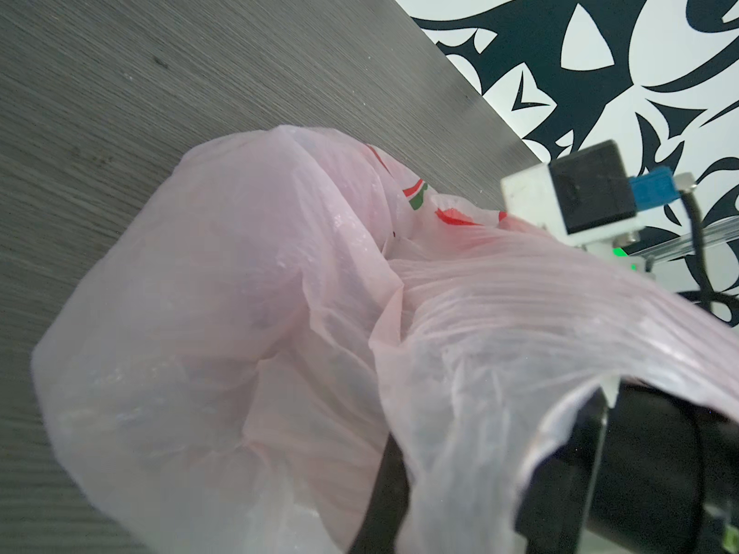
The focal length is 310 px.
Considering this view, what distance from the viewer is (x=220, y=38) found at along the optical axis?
24.8cm

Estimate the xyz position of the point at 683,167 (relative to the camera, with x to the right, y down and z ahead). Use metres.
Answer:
(0.663, -0.214, 0.567)

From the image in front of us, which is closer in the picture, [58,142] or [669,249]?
[58,142]

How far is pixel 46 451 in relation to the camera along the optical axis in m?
0.14

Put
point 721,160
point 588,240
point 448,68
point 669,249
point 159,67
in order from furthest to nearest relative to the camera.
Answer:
point 669,249 > point 721,160 > point 448,68 > point 159,67 > point 588,240

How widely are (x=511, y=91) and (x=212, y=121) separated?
518mm

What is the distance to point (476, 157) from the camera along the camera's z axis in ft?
1.39

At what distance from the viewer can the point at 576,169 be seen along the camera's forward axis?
0.367ft

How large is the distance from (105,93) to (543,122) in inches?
24.93

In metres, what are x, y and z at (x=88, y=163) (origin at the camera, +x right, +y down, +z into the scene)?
(-0.144, -0.055, 0.179)

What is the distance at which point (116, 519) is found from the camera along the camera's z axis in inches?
5.66

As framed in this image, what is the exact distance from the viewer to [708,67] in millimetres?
426

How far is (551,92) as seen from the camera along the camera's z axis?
1.675ft

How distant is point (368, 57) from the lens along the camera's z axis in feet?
1.15

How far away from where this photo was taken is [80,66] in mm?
191

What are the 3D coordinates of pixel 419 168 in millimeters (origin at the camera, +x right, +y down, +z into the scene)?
(58, -114, 341)

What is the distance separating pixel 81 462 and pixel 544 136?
2.359 ft

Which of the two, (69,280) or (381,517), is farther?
(69,280)

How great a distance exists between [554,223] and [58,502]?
0.22m

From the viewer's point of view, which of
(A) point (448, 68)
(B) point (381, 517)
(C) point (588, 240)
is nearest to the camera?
(B) point (381, 517)

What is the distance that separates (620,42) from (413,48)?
1.111 feet

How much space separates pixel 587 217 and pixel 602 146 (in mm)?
27

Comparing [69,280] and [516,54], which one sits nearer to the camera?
[69,280]
